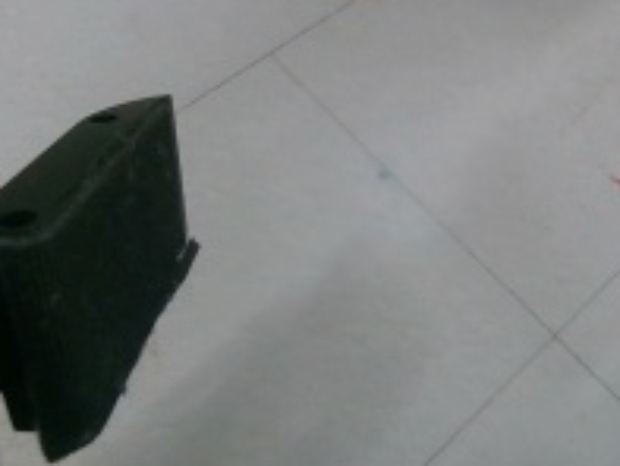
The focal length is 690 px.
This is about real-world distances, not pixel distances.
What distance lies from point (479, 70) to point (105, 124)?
0.100 metres

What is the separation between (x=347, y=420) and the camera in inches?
5.06

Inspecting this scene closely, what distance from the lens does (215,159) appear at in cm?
15.3

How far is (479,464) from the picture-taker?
4.88 inches

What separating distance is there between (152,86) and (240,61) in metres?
0.021

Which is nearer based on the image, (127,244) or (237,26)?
(127,244)

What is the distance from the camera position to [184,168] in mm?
153

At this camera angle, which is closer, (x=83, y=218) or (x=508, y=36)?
(x=83, y=218)

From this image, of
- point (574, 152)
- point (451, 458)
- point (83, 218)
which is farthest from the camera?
point (574, 152)

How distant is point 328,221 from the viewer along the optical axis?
146 mm

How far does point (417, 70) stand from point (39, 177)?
10.4 centimetres

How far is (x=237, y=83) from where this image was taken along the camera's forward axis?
6.38 inches

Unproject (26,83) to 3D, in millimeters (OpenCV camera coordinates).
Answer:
(-65, -35, 163)

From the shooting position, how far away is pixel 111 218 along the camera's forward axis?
0.276 ft

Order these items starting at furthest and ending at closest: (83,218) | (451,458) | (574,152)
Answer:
(574,152) > (451,458) > (83,218)

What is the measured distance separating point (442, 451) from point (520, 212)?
0.176 feet

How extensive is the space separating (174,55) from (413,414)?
100 millimetres

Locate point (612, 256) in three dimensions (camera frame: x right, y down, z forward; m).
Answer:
(0.065, 0.005, 0.141)

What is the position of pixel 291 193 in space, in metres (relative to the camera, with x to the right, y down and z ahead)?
(-0.004, -0.009, 0.149)

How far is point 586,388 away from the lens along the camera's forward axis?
129mm

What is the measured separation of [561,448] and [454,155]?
0.215ft

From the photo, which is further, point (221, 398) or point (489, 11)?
point (489, 11)

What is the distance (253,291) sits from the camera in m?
0.140
